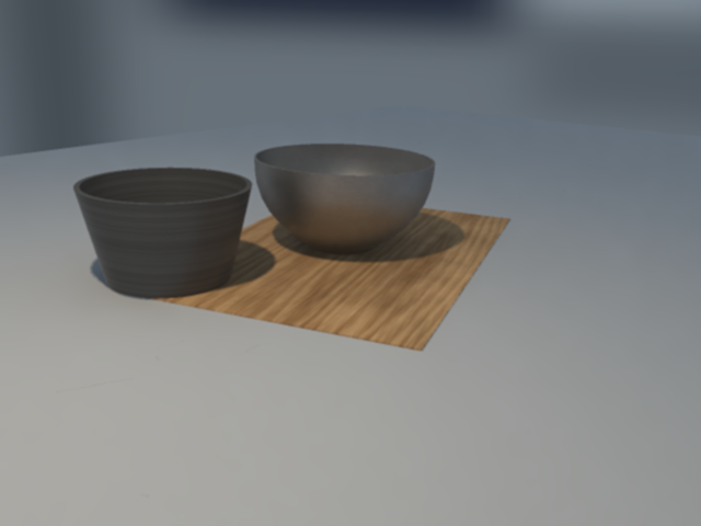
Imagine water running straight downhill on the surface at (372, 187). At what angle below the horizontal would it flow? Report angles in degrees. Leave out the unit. 87
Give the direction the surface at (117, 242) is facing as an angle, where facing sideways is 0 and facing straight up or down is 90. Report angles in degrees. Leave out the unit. 13
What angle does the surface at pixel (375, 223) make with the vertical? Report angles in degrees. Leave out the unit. 29
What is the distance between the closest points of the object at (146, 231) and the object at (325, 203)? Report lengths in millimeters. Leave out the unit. 22
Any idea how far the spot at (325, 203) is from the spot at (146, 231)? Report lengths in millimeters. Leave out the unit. 141
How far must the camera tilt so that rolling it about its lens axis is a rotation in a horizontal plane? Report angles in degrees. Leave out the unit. 72
